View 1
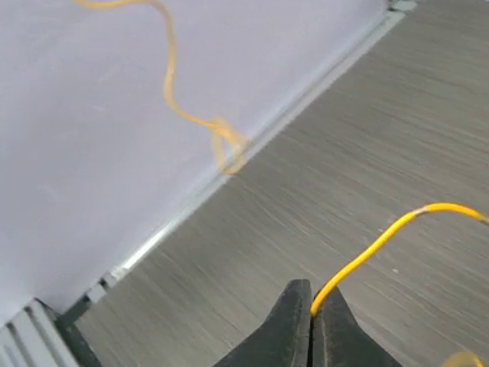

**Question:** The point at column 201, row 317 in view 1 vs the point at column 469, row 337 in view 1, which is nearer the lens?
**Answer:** The point at column 469, row 337 in view 1.

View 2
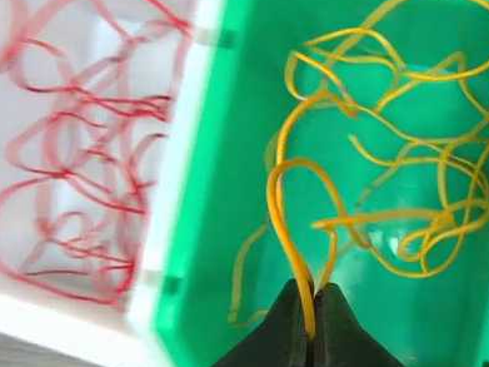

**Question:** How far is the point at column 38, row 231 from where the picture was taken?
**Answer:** Roughly 11.5 inches.

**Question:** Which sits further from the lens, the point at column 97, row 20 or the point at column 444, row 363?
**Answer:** The point at column 97, row 20.

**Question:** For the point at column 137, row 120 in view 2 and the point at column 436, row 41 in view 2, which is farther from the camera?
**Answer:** The point at column 137, row 120 in view 2.

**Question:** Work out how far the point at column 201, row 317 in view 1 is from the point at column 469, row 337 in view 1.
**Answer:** Roughly 11.5 inches.

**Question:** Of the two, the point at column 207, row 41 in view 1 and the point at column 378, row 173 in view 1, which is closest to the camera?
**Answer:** The point at column 378, row 173 in view 1.

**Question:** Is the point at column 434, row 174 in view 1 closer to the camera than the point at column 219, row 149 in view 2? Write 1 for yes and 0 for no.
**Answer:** 0

